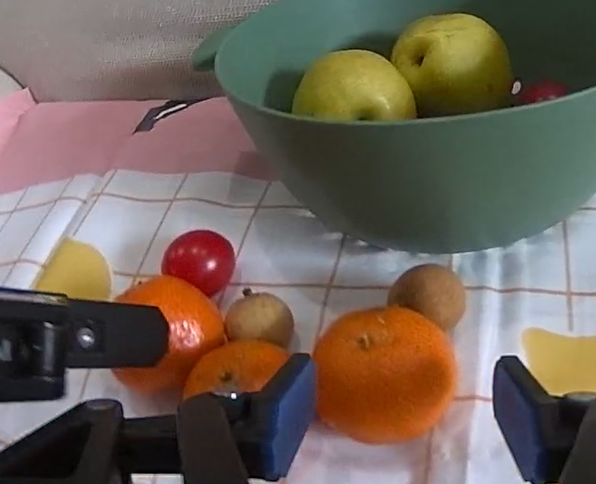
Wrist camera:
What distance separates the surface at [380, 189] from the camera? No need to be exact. ~20 cm
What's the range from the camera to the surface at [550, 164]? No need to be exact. ~18 cm
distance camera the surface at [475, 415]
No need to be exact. ~19 cm
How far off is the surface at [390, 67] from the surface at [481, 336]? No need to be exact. ~13 cm
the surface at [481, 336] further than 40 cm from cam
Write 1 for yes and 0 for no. 0
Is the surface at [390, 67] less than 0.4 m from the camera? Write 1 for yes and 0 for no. 1
